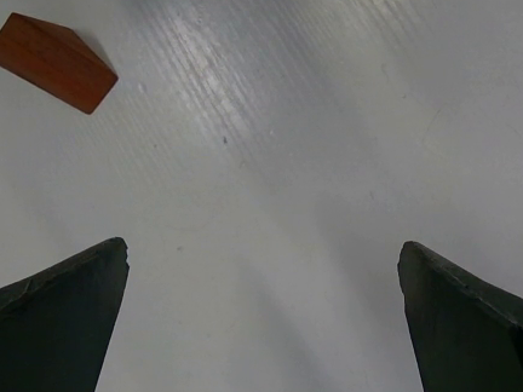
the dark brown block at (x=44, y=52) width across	36 millimeters
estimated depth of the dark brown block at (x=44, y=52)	243 millimeters
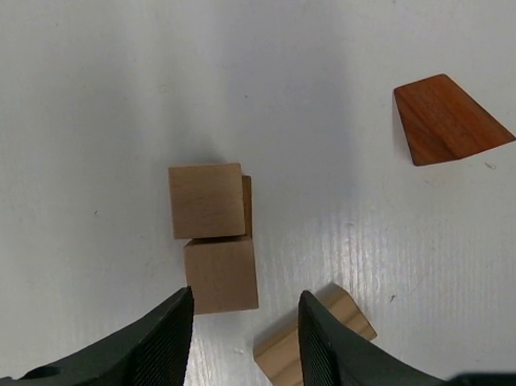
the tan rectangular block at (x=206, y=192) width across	29 millimeters
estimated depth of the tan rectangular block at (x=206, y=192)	170 millimeters
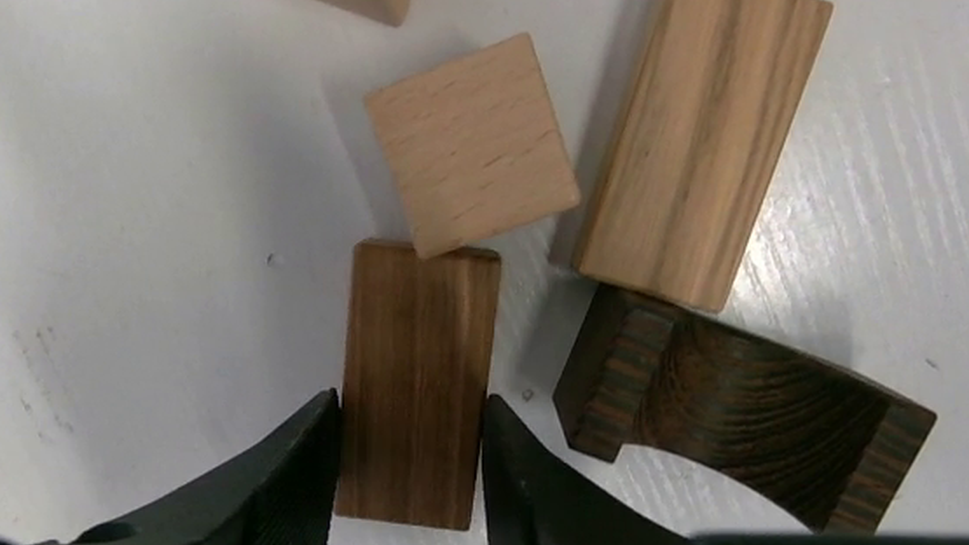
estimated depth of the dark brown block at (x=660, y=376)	134 millimeters
